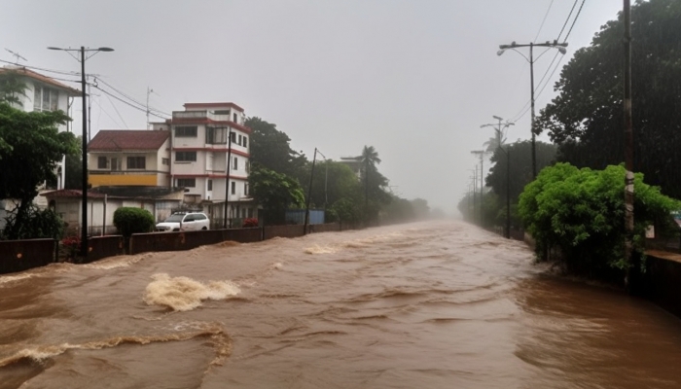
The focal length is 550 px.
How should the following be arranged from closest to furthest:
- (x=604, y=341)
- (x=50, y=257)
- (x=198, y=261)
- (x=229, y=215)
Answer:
1. (x=604, y=341)
2. (x=50, y=257)
3. (x=198, y=261)
4. (x=229, y=215)

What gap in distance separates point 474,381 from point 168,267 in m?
13.9

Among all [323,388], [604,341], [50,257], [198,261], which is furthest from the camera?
[198,261]

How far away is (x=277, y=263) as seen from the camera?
20.8 meters

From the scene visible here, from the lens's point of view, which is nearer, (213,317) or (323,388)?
(323,388)

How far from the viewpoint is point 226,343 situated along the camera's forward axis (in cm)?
786

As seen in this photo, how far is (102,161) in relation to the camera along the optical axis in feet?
156

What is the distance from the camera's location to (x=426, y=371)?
6.71 m

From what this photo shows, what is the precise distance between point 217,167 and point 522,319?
40777mm

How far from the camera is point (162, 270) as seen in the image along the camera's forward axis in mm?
17375

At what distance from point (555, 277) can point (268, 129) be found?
46.7 meters

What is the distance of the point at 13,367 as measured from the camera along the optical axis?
6461 mm

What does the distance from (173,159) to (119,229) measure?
20.7m

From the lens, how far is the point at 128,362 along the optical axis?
6.84 meters

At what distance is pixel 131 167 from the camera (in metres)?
46.9

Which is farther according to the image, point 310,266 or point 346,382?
point 310,266

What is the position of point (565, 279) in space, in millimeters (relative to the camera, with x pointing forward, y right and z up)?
(16859, 6877, -2599)

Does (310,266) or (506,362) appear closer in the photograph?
(506,362)

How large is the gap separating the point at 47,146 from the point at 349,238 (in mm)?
24652

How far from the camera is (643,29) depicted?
25641mm

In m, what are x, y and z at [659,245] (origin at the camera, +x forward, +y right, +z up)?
(15.66, 9.04, -1.45)

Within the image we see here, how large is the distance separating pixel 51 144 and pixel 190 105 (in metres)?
31.5

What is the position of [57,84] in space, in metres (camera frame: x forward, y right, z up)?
(33.47, -17.13, 6.69)
